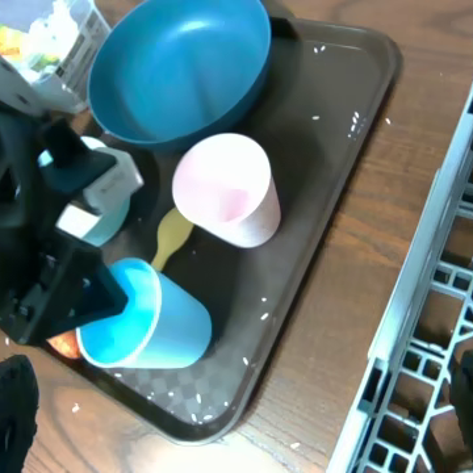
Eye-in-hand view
Query: Which side edge of the image, left or right, would the shallow black tray at (329, 83) reach first if pushed sideways along the shortest route out? Answer in JSON.
Result: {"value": "right"}
Query: If the light blue cup at (154, 337) is the target, which direction of camera turn would correct the aim, right or left? Answer in JSON.
Result: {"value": "left"}
